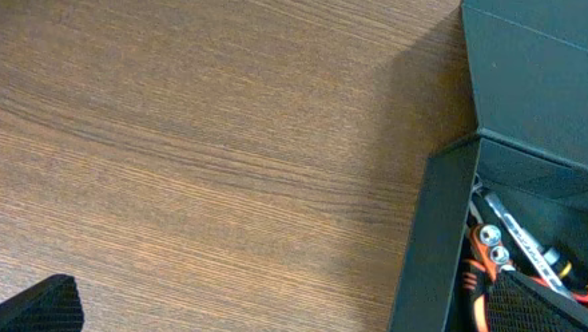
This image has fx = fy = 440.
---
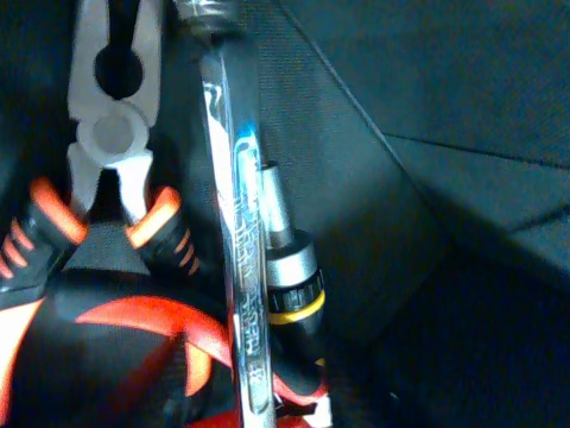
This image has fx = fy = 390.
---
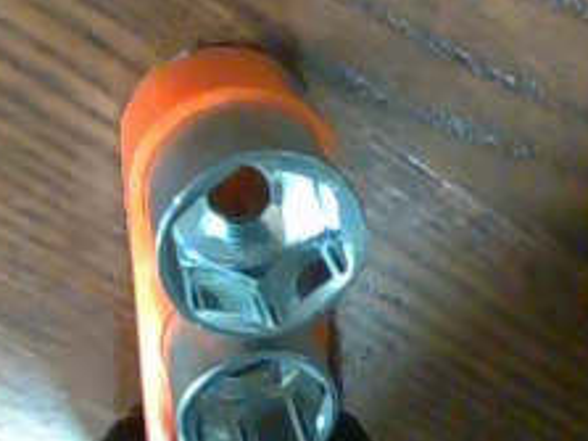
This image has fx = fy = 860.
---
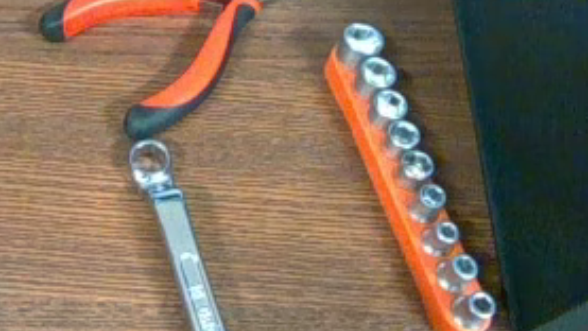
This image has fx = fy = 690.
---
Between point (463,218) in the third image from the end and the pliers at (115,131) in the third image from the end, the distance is 124 millimeters.
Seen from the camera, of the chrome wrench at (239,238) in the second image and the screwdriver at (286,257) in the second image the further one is the screwdriver.
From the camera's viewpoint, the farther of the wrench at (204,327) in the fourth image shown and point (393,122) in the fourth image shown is point (393,122) in the fourth image shown.
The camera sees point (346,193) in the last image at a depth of 261 millimeters.
